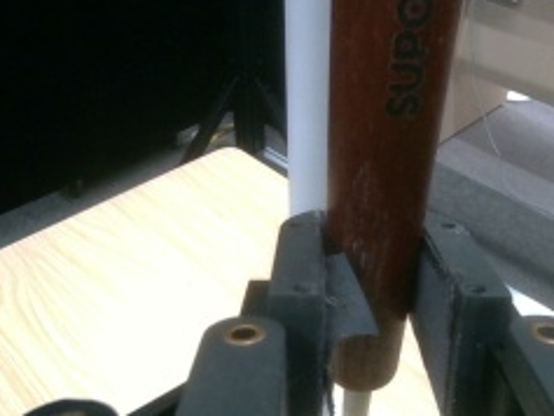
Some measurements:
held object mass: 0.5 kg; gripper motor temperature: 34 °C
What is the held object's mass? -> The held object's mass is 0.5 kg.
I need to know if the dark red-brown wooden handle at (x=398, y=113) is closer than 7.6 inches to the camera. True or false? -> True.
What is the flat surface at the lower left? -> A light wood-grain tabletop
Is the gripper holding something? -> Yes, it is holding a reddish-brown cylindrical handle.
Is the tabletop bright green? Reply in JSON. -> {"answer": "no"}
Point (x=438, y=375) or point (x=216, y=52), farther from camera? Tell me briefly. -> Point (x=216, y=52) is farther.
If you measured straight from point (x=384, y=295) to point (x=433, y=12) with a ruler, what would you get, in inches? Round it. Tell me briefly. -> Looks like 2 inches.
